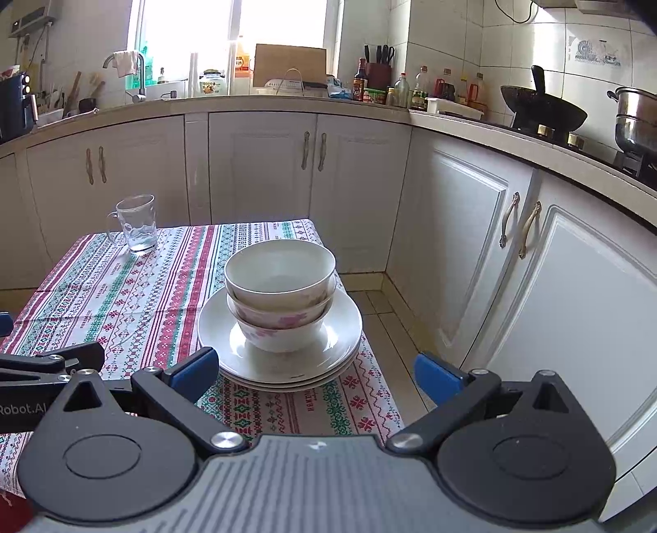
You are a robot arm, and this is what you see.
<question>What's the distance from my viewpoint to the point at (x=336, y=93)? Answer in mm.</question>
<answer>1252</answer>
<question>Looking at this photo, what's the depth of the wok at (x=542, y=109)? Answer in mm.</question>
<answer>585</answer>
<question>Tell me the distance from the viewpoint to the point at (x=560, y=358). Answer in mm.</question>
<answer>492</answer>
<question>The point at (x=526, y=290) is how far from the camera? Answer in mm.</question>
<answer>606</answer>
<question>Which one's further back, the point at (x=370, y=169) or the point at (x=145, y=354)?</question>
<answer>point at (x=370, y=169)</answer>
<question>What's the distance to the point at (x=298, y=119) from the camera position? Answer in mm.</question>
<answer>957</answer>
